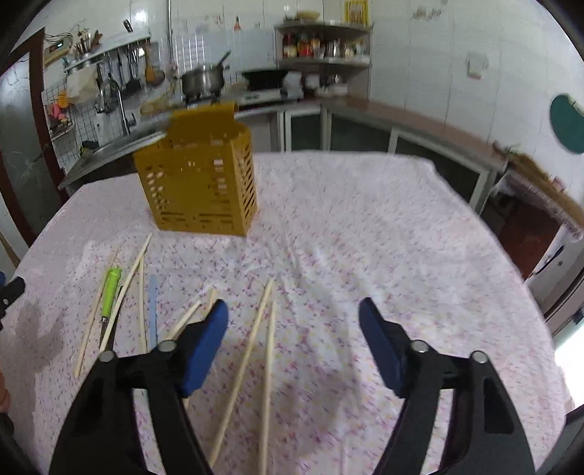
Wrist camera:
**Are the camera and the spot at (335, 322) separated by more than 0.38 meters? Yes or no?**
no

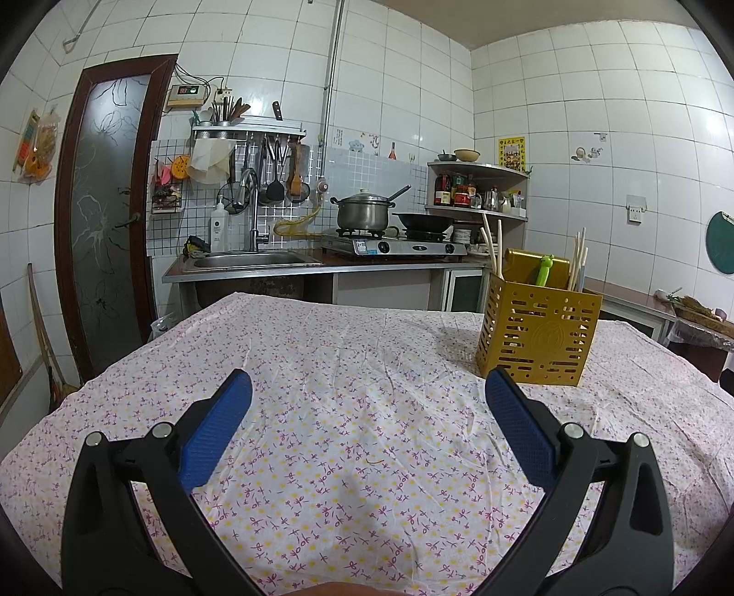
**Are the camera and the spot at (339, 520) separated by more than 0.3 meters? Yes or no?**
no

